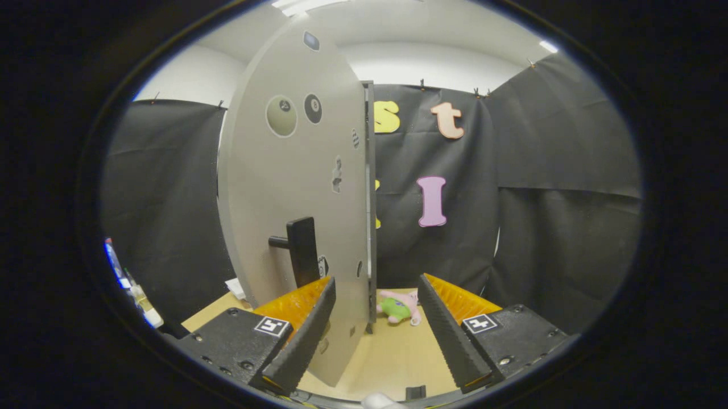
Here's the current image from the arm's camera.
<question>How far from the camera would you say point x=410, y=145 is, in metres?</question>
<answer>0.940</answer>
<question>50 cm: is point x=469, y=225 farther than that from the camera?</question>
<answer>Yes</answer>
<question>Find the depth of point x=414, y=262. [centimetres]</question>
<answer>98.2</answer>
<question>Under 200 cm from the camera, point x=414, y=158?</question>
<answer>Yes</answer>
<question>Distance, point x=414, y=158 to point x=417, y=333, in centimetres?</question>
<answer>96.2</answer>
